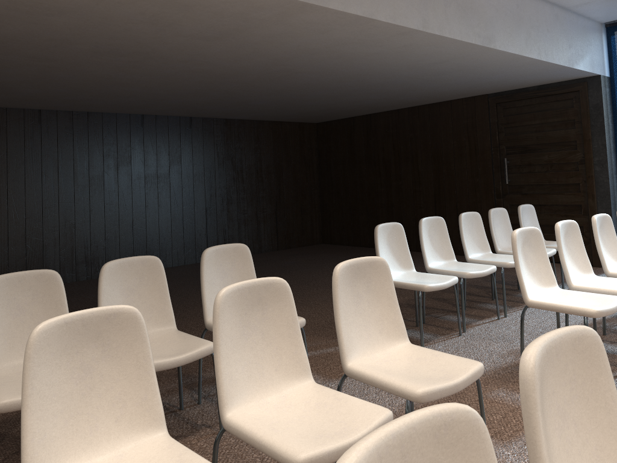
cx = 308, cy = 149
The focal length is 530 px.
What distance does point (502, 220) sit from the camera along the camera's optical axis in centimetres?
568

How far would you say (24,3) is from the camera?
328 centimetres

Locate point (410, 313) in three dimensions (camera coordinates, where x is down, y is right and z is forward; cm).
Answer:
(153, 95, 492)

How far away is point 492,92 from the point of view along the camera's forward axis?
25.7ft

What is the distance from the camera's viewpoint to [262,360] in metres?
2.05

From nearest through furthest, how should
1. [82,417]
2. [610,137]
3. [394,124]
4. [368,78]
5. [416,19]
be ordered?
[82,417], [416,19], [368,78], [610,137], [394,124]

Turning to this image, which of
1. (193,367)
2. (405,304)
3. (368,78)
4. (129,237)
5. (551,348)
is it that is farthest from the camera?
(129,237)

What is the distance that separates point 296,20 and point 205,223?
19.0 feet

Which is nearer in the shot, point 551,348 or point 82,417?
point 551,348

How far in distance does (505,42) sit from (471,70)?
2.97 ft

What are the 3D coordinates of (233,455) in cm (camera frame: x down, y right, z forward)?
(144, -35, 250)

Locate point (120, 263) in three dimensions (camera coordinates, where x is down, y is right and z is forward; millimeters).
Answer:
(627, -1034, 2911)

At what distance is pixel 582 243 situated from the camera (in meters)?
3.97

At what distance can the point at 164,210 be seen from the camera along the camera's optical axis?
28.0 feet

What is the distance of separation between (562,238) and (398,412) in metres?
1.84

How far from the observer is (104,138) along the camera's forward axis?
7.99 m

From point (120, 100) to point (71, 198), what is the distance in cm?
173

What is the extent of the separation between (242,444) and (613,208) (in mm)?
5920

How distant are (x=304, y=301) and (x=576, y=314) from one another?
3.09 m

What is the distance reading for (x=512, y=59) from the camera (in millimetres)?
5622

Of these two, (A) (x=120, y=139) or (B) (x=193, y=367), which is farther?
(A) (x=120, y=139)

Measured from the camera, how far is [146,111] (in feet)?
26.5
